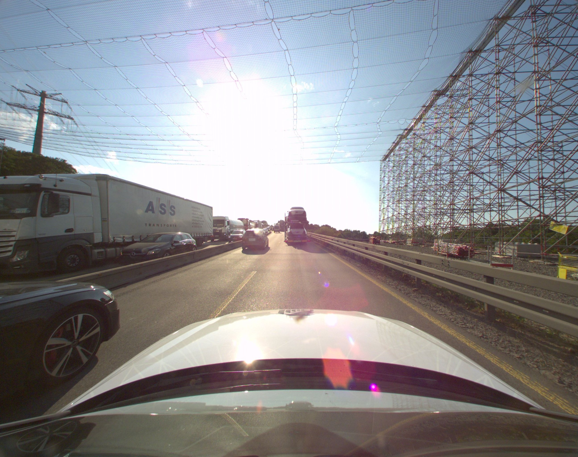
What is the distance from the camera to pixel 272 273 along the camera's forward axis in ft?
24.4

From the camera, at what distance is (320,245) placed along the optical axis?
19670 mm

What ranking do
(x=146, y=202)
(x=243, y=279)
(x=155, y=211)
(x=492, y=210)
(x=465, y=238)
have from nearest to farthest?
1. (x=243, y=279)
2. (x=146, y=202)
3. (x=155, y=211)
4. (x=492, y=210)
5. (x=465, y=238)

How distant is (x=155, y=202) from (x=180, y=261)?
6024mm

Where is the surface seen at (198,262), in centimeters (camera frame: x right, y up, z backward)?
(-460, -168, -1055)

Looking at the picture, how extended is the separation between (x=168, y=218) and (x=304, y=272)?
11.4m

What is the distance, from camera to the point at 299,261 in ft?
34.1

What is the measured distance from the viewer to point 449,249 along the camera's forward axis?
12.8 m

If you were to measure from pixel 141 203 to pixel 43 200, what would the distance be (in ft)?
15.5

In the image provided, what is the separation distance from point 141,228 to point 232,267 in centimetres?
670

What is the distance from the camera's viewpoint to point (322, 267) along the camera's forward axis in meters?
8.67

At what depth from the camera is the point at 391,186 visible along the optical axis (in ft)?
131

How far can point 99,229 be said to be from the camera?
9.27 m

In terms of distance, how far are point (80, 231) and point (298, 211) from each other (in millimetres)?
14815

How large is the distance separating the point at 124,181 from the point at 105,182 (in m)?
1.11

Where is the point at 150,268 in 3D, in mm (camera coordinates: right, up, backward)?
(-4872, -1392, -7413)

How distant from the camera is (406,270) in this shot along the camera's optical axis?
18.3ft

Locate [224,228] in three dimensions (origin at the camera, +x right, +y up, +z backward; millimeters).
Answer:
(-8882, -196, -27931)

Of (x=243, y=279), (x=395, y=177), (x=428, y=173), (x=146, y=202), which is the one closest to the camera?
(x=243, y=279)

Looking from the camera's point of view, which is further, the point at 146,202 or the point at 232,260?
the point at 146,202

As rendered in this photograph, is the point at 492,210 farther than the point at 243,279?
Yes

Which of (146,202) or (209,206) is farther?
(209,206)

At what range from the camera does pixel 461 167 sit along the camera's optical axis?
1836 centimetres
